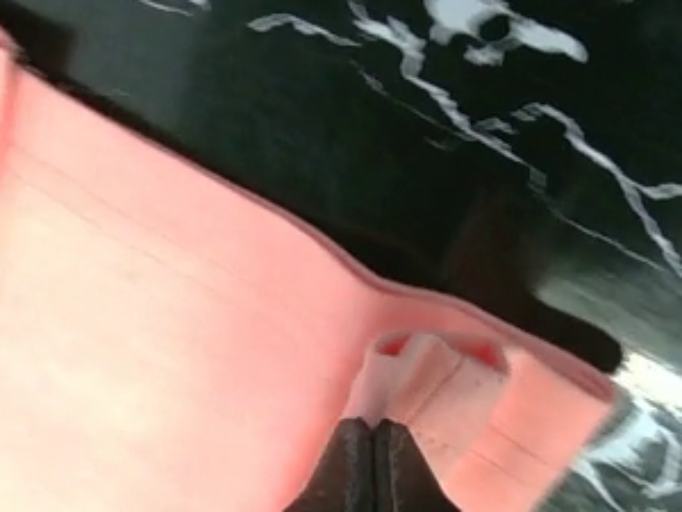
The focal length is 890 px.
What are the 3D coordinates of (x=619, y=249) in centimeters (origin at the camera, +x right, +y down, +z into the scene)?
(5.0, -0.1, 15.9)

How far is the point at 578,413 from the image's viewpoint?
0.564 feet

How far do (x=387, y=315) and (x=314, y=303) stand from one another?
16 mm

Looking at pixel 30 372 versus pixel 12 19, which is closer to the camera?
pixel 12 19

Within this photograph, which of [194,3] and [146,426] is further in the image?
[146,426]

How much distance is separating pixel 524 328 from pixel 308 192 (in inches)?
1.97

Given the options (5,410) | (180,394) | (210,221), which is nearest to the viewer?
(210,221)

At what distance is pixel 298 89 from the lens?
17.0 cm

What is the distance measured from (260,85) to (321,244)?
0.033 metres

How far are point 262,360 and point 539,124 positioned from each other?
0.263ft

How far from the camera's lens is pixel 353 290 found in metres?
0.177

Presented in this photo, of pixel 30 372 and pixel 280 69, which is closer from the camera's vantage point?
pixel 280 69

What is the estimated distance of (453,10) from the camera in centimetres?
15.4

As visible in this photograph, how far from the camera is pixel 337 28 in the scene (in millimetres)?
162

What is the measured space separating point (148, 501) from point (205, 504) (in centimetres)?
1.7

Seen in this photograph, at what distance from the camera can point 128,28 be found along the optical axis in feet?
0.583

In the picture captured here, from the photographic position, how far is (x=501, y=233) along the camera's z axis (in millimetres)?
166

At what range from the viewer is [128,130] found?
0.186 m

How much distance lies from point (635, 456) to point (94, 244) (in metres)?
0.124

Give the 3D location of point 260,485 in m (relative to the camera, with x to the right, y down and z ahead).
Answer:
(-0.019, 0.055, 0.212)

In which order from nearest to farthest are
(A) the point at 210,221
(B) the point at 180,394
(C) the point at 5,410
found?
(A) the point at 210,221, (B) the point at 180,394, (C) the point at 5,410

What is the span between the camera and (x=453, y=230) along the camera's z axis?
0.556 ft

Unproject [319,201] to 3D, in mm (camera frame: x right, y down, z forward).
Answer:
(-4, -10, 178)
